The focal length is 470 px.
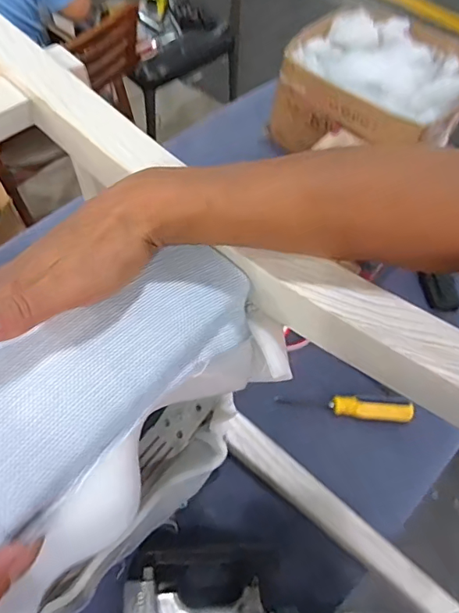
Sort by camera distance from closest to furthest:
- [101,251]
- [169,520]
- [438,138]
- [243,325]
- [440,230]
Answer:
[101,251]
[440,230]
[243,325]
[169,520]
[438,138]

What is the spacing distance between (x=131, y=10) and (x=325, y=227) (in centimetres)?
128.0

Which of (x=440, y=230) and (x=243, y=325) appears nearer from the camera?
(x=440, y=230)

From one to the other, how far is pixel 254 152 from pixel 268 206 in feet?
2.725

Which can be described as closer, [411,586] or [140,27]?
[411,586]

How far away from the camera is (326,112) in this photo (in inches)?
34.10

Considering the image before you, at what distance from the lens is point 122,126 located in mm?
331

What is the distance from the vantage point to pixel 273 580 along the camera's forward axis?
64.7 centimetres

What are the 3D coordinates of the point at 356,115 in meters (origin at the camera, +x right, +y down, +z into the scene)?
(0.216, -0.336, 0.831)

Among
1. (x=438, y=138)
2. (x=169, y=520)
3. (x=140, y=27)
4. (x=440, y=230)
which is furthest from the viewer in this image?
(x=140, y=27)

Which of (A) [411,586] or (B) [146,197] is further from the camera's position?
(A) [411,586]

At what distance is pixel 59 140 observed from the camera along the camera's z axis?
35.2 cm

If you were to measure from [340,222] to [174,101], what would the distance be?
209.4cm

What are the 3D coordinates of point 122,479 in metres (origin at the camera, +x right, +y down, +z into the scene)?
(-0.062, 0.097, 0.274)

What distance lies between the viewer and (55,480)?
241 mm

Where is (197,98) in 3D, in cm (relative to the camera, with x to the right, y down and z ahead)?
(-16.1, -100.2, 218.5)

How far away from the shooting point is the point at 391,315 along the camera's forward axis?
28.8cm

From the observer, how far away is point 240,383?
36.8cm

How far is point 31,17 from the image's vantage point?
121.0 cm

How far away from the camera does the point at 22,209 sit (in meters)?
1.426

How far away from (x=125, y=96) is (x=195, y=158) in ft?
2.161

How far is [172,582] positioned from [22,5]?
4.504ft

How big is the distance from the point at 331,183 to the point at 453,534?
68.1 cm
